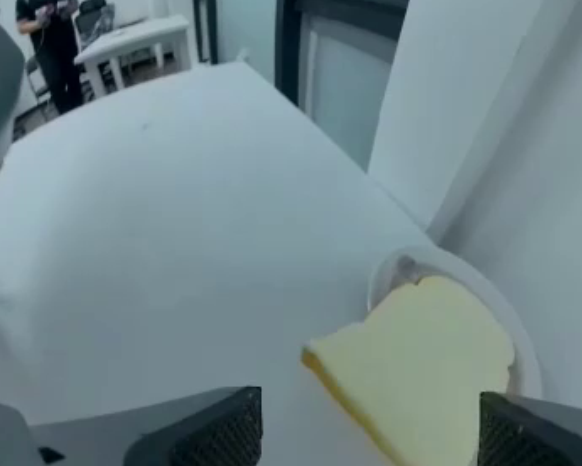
Which one is farther, camera-wise: the spot at column 348, row 243 or the plate seen at column 390, row 269?
Answer:
spot at column 348, row 243
Which one is farther, camera-wise: the spot at column 302, row 173 or the spot at column 277, row 247?
Answer:
spot at column 302, row 173
Which one is farther, camera-wise: the spot at column 194, row 237 or the spot at column 218, row 340?
Answer:
spot at column 194, row 237
Which one is farther, camera-wise: the spot at column 513, row 73 or the spot at column 446, row 80?
Answer:
spot at column 446, row 80
